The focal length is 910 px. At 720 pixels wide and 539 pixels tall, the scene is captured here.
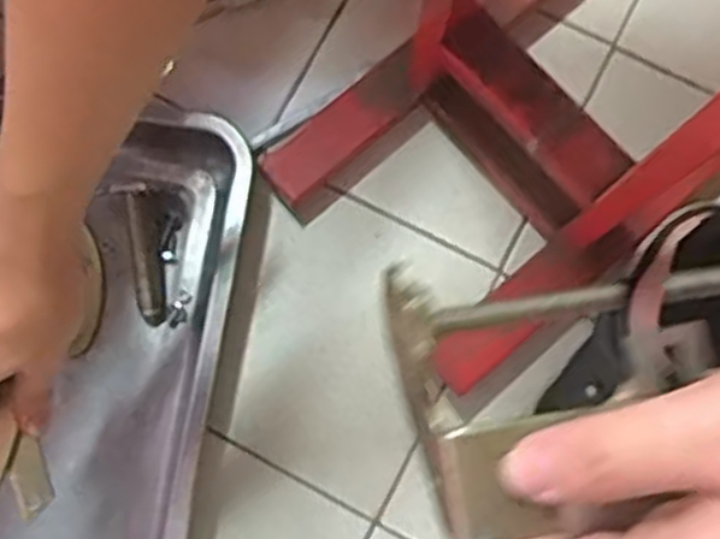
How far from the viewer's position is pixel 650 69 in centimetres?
72.6

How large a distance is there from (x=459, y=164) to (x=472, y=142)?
20 mm

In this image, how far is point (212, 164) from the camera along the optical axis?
2.157 feet

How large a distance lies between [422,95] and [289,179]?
4.55 inches

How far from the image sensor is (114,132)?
0.356m

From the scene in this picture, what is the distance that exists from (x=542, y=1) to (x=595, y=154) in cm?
16.9

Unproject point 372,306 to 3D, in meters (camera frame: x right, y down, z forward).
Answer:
(0.009, 0.027, 0.661)

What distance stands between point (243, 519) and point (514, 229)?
11.17 inches

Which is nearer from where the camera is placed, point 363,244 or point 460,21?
point 460,21

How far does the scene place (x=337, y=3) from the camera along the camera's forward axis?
2.297 ft

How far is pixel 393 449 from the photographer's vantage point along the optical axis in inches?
25.37

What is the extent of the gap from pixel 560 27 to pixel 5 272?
0.484 meters

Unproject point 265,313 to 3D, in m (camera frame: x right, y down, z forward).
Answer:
(-0.068, 0.031, 0.649)

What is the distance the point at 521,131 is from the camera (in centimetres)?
58.0

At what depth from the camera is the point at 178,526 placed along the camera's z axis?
0.575 meters

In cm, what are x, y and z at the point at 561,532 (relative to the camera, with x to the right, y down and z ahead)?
(5.2, 6.8, 24.0)

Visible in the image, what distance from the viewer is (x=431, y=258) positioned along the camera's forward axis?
2.215 feet

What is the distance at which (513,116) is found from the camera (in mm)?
578

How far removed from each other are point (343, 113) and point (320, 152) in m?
0.034
